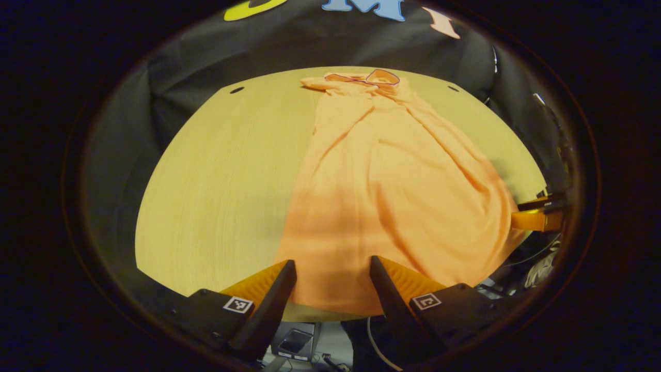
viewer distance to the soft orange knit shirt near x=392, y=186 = 17.2 centimeters
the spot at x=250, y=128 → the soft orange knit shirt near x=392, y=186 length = 26.6 centimeters
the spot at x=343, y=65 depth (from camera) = 50.9 centimeters
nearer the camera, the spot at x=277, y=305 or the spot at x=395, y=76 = The spot at x=277, y=305
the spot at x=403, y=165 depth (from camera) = 18.8 centimeters
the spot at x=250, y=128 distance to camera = 26.4 centimeters
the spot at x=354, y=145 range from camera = 20.1 centimeters
